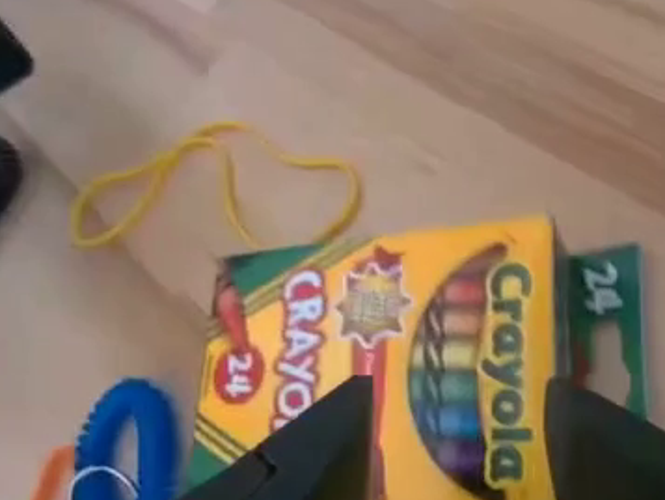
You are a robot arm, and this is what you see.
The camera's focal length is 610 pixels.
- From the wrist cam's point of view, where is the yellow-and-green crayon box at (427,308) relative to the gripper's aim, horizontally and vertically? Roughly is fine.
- left by 7 millimeters, up by 3 millimeters
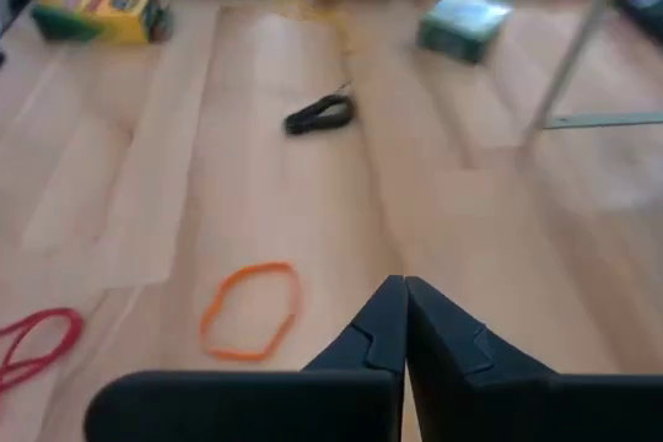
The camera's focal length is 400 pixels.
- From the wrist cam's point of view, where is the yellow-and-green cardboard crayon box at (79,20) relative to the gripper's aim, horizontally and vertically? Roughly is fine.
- left by 292 millimeters, up by 107 millimeters
